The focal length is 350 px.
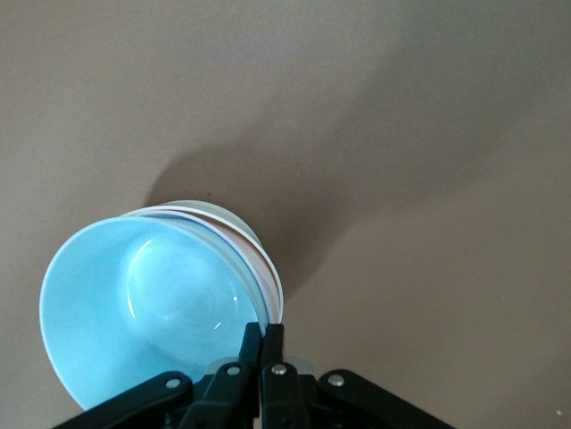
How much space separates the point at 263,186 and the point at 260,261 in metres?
0.057

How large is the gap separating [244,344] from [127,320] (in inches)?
4.10

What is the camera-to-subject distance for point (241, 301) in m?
0.207

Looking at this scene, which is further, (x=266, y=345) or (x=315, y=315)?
(x=315, y=315)

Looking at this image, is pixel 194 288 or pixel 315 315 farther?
pixel 315 315

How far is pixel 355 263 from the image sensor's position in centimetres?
24.3

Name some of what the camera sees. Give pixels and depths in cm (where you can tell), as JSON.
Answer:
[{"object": "light blue bowl", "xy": [144, 303], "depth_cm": 21.0}, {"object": "white bowl", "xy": [219, 211]}]

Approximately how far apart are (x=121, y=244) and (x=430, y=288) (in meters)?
0.207

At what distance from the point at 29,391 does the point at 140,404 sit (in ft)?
0.806

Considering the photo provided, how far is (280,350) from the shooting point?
5.25 inches

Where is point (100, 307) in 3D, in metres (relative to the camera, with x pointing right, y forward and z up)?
(-0.106, 0.193, -0.052)

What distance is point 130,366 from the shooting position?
0.195 metres

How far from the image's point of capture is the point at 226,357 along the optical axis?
0.213 m

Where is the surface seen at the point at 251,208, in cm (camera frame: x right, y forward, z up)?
(-2.4, 22.6, 0.5)

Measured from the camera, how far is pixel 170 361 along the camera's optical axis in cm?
21.1

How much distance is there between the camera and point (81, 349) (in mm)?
181

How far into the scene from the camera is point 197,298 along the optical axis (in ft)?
0.686
